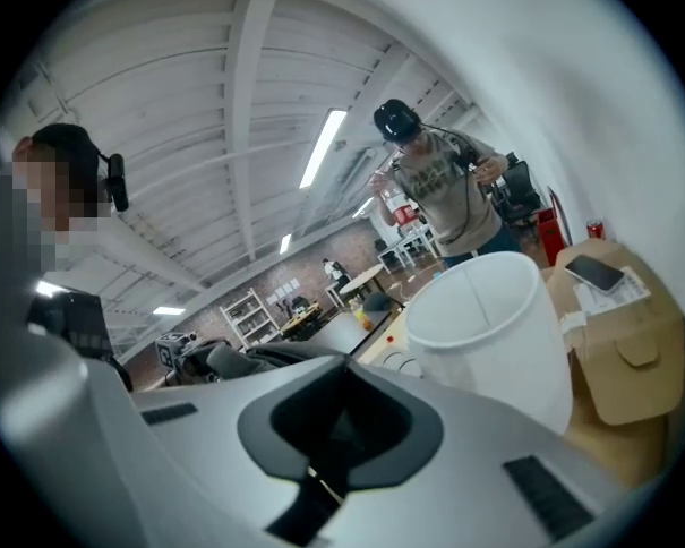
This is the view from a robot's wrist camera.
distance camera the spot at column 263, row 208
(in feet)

10.7 feet

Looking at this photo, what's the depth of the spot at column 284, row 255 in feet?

16.0 feet

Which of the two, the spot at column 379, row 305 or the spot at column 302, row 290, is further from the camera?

the spot at column 302, row 290

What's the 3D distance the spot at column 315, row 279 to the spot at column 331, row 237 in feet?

4.7 feet

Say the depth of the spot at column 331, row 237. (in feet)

17.7 feet

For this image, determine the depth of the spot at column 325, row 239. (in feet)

17.4 feet

